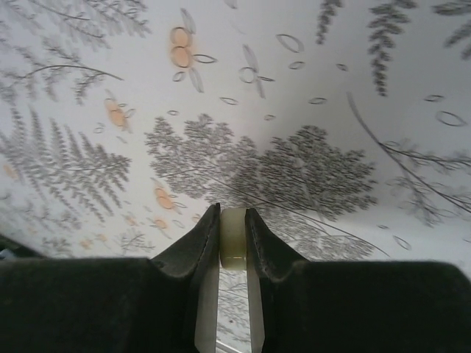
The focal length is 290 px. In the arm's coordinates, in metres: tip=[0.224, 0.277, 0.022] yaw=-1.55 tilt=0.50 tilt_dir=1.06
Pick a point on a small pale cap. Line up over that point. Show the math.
Small pale cap: pixel (233, 239)
Going straight down, the gripper lands at: (242, 200)
Gap right in the picture ≈ 0.009 m (measured parallel to the ground, though from here the point appears left of the landing spot)
Gap up in the picture ≈ 0.003 m
Picture right, in the arm's axes = (cos(yaw), sin(yaw)) = (cos(-1.55), sin(-1.55)) = (0.021, -1.000)
Picture up, in the arm's axes = (-sin(yaw), cos(yaw)) = (1.000, 0.021)
Move = gap right × picture right + gap up × picture up = 0.009 × (0.021, -1.000) + 0.003 × (1.000, 0.021) = (0.003, -0.009) m
Goal = tip + move = (0.224, 0.277) + (0.003, -0.009) = (0.227, 0.268) m
Length of the move = √(0.003² + (-0.009)²) = 0.009 m
Already lined up (within 0.02 m)? 0.009 < 0.02, so yes
